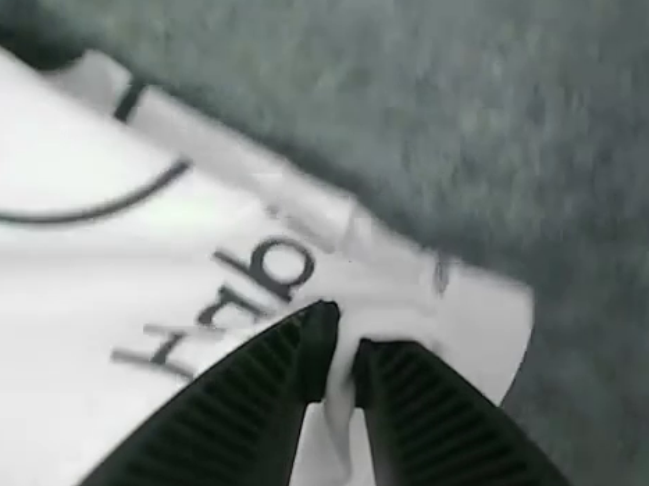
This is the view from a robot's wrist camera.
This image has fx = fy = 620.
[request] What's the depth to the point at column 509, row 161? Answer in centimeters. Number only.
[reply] 17.6
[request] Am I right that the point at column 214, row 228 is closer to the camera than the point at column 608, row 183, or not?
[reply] yep
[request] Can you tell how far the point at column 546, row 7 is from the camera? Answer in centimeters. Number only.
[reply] 17.8
